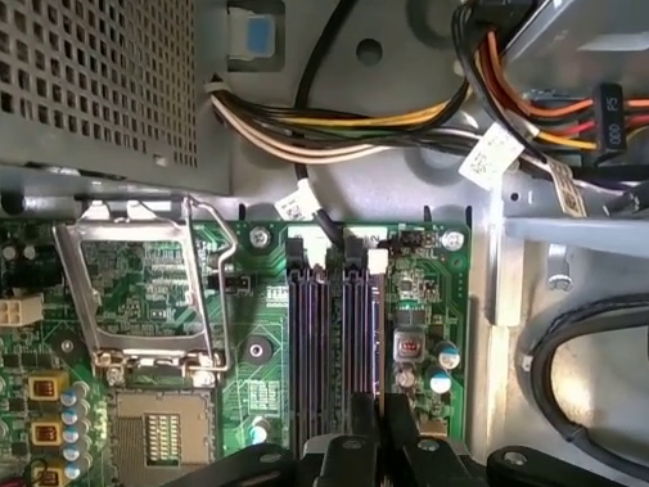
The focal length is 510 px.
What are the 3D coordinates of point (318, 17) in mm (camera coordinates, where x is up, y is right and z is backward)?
(85, -2, -195)

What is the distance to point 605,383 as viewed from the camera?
202 millimetres

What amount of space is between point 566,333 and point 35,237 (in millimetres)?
207

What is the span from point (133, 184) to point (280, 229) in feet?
0.254

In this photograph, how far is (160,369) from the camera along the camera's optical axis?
0.196 metres

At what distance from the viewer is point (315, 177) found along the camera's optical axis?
0.648 ft

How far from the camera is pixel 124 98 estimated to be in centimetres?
11.4

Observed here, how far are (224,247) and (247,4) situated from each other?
92 millimetres

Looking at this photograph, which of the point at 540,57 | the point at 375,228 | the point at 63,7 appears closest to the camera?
the point at 63,7

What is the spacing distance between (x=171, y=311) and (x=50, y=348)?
2.00 inches

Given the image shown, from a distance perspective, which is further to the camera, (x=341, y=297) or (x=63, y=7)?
(x=341, y=297)

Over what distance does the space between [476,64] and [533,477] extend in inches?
4.19

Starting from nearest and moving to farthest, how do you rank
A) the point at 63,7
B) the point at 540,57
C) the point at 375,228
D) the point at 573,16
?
the point at 63,7 < the point at 573,16 < the point at 540,57 < the point at 375,228

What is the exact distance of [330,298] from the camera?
18.7 cm

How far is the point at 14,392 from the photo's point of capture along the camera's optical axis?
0.660ft

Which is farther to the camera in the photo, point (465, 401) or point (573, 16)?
point (465, 401)

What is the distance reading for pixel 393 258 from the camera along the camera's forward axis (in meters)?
0.189

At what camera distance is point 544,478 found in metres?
0.096

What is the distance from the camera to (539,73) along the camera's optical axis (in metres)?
0.153

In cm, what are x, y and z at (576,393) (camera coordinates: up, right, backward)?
(-6.3, 10.5, -20.3)

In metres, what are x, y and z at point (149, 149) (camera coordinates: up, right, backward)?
(0.023, -0.042, -0.126)

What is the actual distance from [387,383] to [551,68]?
4.77 inches

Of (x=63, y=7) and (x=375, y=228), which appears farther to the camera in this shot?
(x=375, y=228)
